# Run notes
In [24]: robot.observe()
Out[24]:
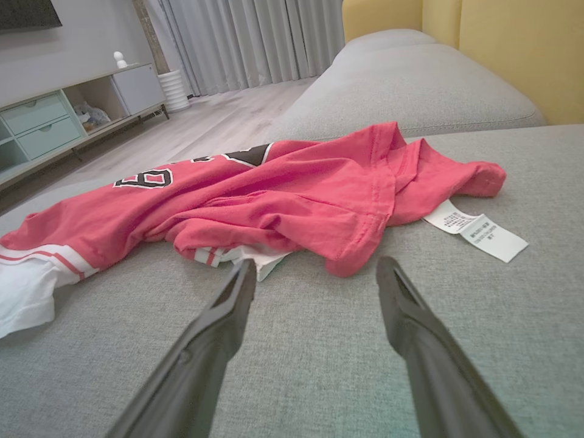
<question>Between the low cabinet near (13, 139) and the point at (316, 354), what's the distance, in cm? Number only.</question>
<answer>234.6</answer>
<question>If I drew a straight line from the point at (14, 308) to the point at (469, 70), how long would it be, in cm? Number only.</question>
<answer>93.9</answer>
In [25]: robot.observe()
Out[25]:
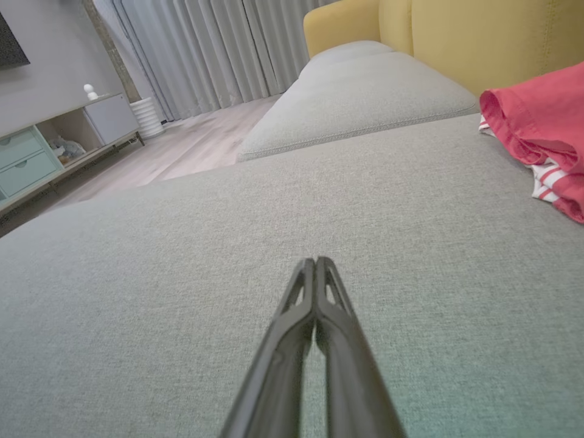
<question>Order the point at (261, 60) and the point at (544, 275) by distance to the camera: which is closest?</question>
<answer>point at (544, 275)</answer>
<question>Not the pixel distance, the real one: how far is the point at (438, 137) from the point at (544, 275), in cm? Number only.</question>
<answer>22.9</answer>
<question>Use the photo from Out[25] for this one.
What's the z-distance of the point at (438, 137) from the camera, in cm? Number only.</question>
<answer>34.4</answer>
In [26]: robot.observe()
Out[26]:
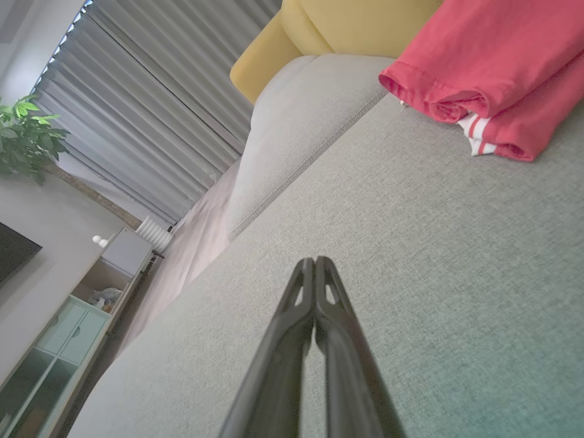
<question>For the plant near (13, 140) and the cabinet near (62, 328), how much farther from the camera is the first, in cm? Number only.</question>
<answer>78.9</answer>
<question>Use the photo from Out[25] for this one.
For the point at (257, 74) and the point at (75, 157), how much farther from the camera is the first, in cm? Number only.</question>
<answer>114.8</answer>
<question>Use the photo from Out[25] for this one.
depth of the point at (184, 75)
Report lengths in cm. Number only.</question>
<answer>376.5</answer>
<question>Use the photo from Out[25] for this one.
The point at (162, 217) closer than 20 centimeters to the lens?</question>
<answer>No.</answer>
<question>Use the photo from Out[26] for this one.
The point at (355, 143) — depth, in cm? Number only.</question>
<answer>34.9</answer>
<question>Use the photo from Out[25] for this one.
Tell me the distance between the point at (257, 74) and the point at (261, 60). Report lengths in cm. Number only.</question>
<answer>15.3</answer>
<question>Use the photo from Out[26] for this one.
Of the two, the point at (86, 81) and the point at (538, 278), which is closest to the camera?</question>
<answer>point at (538, 278)</answer>
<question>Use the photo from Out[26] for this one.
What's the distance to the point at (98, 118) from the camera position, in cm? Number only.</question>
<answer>361.4</answer>
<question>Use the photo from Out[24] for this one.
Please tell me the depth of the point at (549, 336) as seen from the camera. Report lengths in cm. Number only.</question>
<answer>13.0</answer>
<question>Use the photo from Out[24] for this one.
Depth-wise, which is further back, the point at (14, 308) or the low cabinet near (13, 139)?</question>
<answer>low cabinet near (13, 139)</answer>
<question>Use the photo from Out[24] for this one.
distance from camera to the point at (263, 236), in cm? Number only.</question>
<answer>20.1</answer>
